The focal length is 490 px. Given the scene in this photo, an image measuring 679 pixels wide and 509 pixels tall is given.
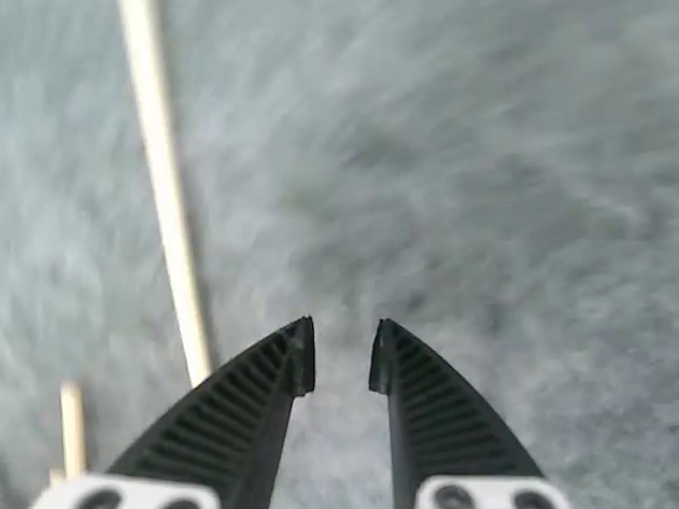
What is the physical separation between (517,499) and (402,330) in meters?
0.049

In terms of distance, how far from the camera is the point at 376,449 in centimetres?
14.4

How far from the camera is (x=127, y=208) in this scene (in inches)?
5.61

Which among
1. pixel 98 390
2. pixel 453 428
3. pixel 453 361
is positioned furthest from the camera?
pixel 98 390

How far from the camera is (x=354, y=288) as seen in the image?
136 millimetres

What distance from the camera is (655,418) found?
0.414ft

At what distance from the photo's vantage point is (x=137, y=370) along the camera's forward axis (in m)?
0.153

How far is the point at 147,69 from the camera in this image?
0.133 meters

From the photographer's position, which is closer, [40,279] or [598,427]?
[598,427]

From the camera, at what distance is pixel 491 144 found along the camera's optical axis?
122 millimetres

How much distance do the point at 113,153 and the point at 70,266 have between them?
38 mm

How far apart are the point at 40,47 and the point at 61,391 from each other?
0.105 meters

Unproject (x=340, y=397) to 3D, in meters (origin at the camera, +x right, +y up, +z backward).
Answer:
(0.000, -0.042, -0.143)

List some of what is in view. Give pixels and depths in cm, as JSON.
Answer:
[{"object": "chopstick", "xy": [163, 180], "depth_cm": 13.8}]

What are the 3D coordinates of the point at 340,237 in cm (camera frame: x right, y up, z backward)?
(0.0, 0.5, -13.4)

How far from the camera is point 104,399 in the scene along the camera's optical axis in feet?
0.514

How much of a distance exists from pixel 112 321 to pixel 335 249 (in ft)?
0.242
